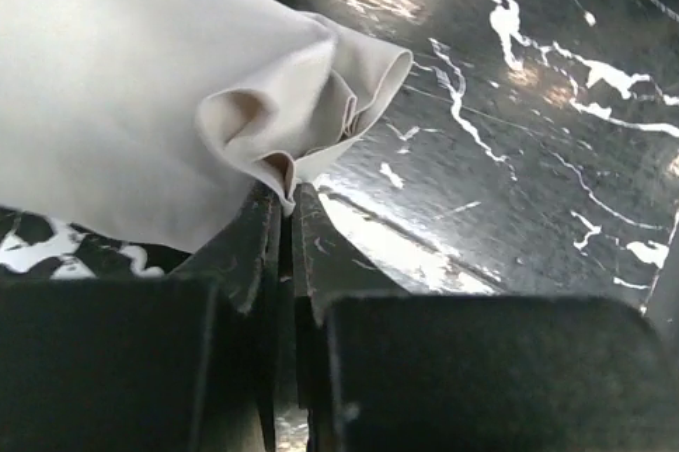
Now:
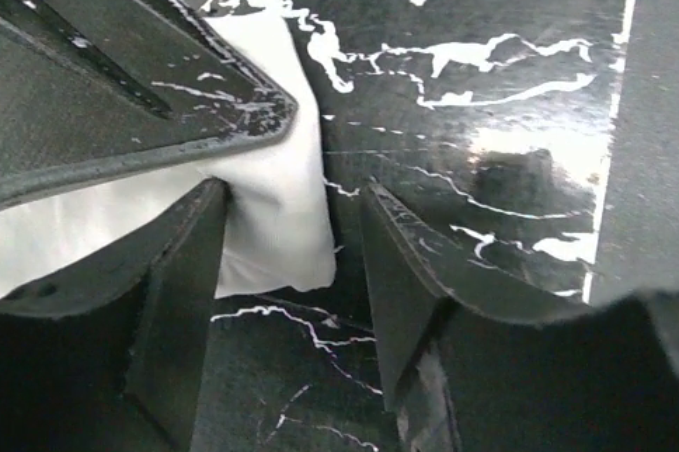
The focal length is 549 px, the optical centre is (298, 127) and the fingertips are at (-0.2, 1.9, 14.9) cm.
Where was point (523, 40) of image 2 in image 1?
[656, 85]
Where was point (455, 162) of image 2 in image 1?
[586, 160]
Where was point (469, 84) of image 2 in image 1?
[611, 103]
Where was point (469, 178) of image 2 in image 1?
[593, 177]
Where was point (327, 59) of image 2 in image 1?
[505, 34]
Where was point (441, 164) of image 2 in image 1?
[575, 158]
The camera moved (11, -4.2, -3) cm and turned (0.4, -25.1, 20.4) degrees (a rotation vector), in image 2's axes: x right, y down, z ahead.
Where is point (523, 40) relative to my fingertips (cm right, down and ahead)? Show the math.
Match in image 1: (656, 85)
Lens distortion: small
Corrected for the turn = (656, 85) rotated by (-0.4, 25.1, -20.4) degrees = (1102, -182)
Parallax in x = 1102 − 523 = 579 px
Pixels from centre = 1102 − 298 = 804 px
Depth = (focal length × move right − pixels from centre × move ahead) ÷ parallax = (549 × 11 − 804 × (-3)) ÷ 579 = (6039 − (-2412)) ÷ 579 = 8451 ÷ 579 = 14.6 cm
Right of the camera = (x − centre x) × depth ÷ focal length = (523 − 298) × 14.6 ÷ 549 = 6.0 cm
Down from the camera = (y − centre y) × depth ÷ focal length = (40 − 127) × 14.6 ÷ 549 = -2.3 cm
Offset = (right, down, depth) − fingertips = (6.0, -2.3, 14.6) − (-0.2, 1.9, 14.9) = (6.2, -4.2, -0.3) cm
If I closed now, would that point be between the fingertips? no
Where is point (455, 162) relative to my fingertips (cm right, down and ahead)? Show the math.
Match in image 1: (586, 160)
Lens distortion: small
Corrected for the turn = (586, 160) rotated by (-0.4, 25.1, -20.4) degrees = (1004, -26)
Parallax in x = 1004 − 455 = 549 px
Pixels from centre = 1004 − 298 = 706 px
Depth = (focal length × move right − pixels from centre × move ahead) ÷ parallax = (549 × 11 − 706 × (-3)) ÷ 549 = (6039 − (-2118)) ÷ 549 = 8157 ÷ 549 = 14.9 cm
Right of the camera = (x − centre x) × depth ÷ focal length = (455 − 298) × 14.9 ÷ 549 = 4.3 cm
Down from the camera = (y − centre y) × depth ÷ focal length = (162 − 127) × 14.9 ÷ 549 = 0.9 cm
Offset = (right, down, depth) − fingertips = (4.3, 0.9, 14.9) − (-0.2, 1.9, 14.9) = (4.5, -1.0, 0.0) cm
If I closed now, would that point be between the fingertips? maybe
